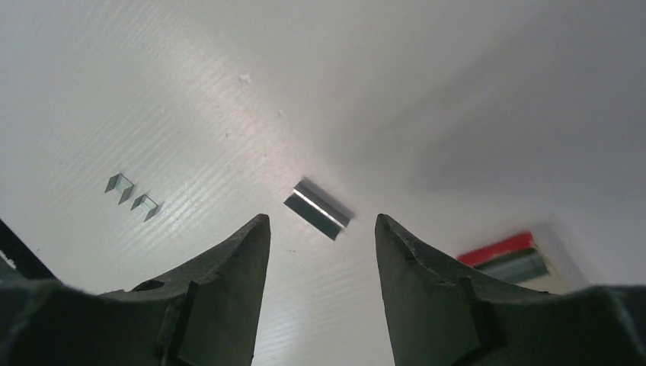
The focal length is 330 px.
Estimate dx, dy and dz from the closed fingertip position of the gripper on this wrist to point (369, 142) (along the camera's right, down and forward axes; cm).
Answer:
(2.3, -3.7, 0.9)

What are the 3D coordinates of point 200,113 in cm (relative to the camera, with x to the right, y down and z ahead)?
(-7.0, -3.9, 18.2)

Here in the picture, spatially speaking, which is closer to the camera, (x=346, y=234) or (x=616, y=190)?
(x=616, y=190)

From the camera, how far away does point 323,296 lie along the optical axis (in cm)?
20.9

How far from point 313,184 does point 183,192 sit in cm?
9.1

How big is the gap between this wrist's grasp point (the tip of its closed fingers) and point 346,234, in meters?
0.040

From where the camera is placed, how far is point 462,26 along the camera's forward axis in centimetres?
12.8

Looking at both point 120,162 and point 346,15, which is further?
point 120,162

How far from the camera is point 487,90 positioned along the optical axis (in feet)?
0.440

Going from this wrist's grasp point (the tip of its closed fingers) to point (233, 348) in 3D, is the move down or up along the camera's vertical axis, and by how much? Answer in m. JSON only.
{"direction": "down", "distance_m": 0.028}

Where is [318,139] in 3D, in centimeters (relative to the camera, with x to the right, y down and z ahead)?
(-0.4, -2.2, 16.6)

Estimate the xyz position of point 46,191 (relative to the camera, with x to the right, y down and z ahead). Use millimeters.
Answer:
(-220, 6, 255)

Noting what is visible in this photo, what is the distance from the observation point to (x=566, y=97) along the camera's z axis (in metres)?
0.127

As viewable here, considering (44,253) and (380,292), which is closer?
(380,292)

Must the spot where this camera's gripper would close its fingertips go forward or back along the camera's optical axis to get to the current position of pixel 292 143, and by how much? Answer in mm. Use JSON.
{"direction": "forward", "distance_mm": 22}

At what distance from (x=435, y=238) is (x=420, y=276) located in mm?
92

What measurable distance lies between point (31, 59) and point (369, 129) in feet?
0.715

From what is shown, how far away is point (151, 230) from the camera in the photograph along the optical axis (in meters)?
0.235

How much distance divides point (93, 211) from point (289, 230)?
0.537ft

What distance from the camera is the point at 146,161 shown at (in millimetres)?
209

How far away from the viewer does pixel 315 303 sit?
0.701 ft

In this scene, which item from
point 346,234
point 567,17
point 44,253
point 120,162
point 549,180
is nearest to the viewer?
point 567,17

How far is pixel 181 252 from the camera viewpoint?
0.767ft

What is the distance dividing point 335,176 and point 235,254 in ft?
0.281

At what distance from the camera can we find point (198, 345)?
6.5cm

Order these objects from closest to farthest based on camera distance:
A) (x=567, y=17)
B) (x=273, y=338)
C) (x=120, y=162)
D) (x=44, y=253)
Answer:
1. (x=567, y=17)
2. (x=120, y=162)
3. (x=273, y=338)
4. (x=44, y=253)

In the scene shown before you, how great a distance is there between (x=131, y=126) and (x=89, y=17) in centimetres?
6.2
